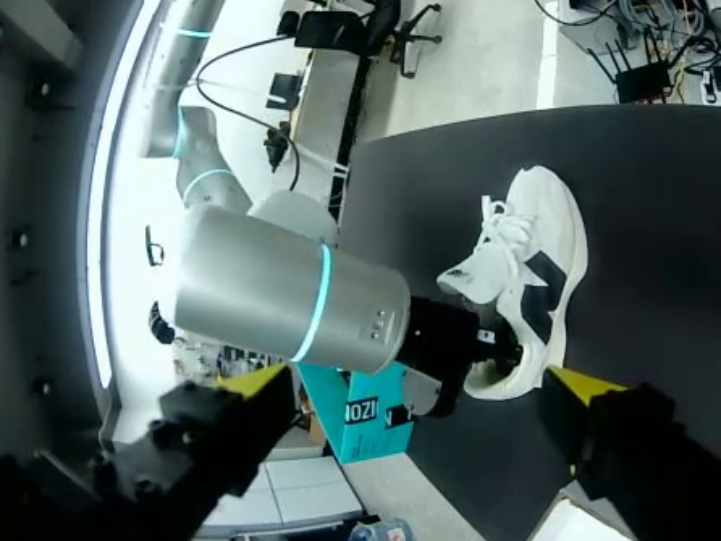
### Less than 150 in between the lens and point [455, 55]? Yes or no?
Yes

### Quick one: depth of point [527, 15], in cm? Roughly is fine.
124

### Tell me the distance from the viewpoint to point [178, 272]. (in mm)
202

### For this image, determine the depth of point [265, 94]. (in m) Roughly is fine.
2.85

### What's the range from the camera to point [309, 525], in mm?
2398

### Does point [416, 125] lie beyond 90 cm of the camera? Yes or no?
Yes

